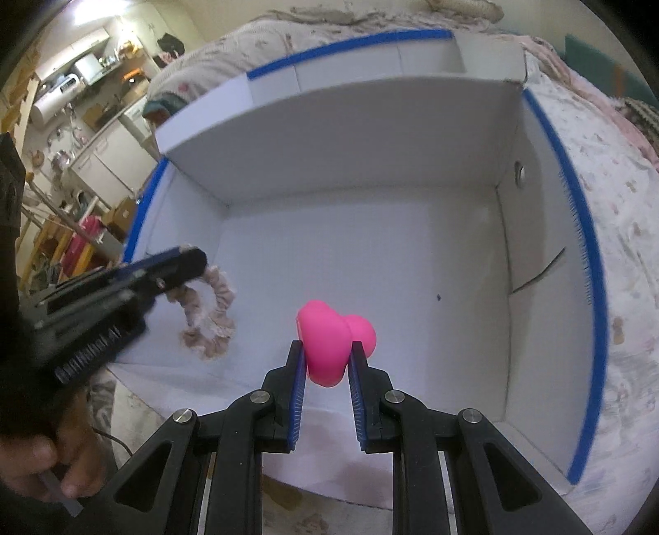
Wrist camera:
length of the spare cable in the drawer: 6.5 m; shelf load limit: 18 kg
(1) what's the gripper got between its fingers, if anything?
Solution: it's holding a bright pink, rounded soft-looking object.
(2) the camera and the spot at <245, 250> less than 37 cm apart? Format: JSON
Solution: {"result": true}
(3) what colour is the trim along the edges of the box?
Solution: blue
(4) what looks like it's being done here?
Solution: a gripper is moving a soft item into or out of an open white box.
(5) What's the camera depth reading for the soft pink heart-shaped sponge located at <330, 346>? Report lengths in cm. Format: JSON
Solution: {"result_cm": 10.9}
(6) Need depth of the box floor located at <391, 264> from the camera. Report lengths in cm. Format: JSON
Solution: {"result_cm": 21.5}
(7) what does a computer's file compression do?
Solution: it encodes data so that it takes up less storage space.
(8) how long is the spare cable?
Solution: 6.5 m
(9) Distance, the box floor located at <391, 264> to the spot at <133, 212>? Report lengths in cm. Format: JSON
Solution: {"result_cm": 226.1}
